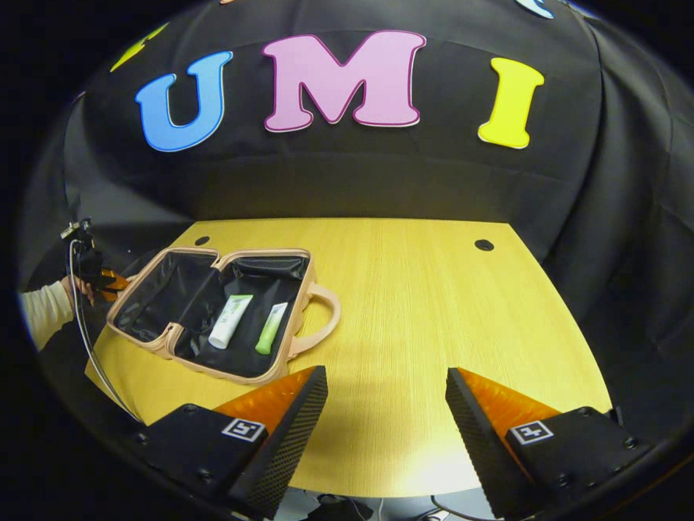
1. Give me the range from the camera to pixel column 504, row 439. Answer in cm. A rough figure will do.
roughly 6 centimetres
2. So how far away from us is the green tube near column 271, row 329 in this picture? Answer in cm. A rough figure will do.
roughly 42 centimetres
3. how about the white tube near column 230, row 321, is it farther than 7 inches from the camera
yes
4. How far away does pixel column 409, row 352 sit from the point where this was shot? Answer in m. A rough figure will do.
roughly 0.38 metres
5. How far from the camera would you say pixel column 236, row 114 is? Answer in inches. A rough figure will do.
roughly 19 inches
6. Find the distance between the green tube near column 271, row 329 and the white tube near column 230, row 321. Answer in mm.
roughly 87 millimetres
